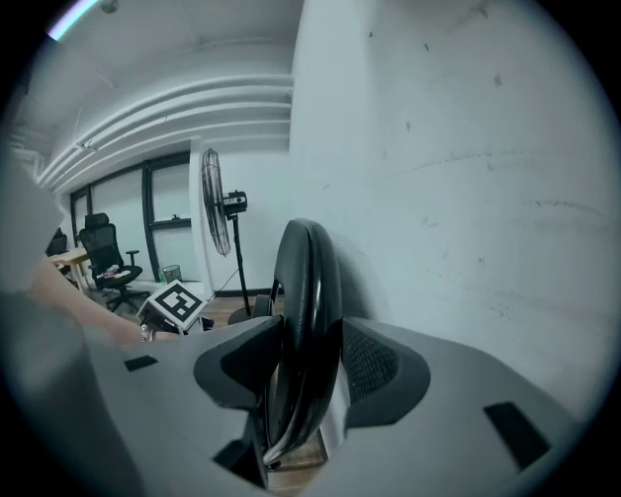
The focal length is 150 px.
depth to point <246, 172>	1340mm
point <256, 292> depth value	1638mm
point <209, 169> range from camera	829mm
